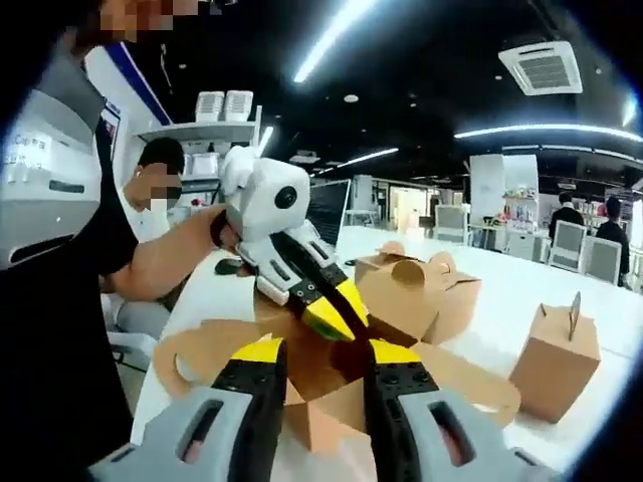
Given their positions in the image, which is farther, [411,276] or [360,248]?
[360,248]

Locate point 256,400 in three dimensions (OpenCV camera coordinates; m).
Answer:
(-0.021, 0.049, 0.050)

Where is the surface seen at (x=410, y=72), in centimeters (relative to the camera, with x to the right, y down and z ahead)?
(107.1, -213.6, 185.6)

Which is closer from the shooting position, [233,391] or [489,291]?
[233,391]

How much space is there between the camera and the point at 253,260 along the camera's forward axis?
0.593 feet

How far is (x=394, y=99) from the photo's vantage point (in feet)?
8.58

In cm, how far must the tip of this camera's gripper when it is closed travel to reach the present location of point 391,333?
6.4

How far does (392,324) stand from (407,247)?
0.80 m

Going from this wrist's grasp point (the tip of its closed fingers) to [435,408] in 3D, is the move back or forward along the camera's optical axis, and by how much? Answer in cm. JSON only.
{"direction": "back", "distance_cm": 8.1}

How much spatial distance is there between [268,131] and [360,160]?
242.2cm

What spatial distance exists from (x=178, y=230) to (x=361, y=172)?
549.6 centimetres

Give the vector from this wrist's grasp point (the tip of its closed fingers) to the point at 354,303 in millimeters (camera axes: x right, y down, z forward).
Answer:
(15, 0, 57)

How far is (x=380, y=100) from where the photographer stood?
2.72 meters

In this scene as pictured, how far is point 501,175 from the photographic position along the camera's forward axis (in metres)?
3.13

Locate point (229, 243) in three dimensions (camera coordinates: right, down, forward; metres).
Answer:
(-0.107, 0.001, 0.220)

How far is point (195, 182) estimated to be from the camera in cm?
185.1

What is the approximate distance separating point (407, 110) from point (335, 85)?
1.33 meters

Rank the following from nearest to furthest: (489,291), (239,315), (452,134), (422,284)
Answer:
(422,284), (239,315), (489,291), (452,134)

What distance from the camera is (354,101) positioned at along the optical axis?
9.326 feet

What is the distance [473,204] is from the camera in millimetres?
3817

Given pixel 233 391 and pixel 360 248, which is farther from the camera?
pixel 360 248

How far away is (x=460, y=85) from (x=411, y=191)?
3.24m

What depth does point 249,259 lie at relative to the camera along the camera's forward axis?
0.596ft

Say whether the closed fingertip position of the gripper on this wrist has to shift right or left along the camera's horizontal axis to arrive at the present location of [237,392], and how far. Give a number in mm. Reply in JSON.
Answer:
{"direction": "left", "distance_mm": 40}

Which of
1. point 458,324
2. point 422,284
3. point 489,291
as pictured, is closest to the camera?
point 422,284

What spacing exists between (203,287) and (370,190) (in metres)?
5.18

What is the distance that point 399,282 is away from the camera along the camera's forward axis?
0.19 meters
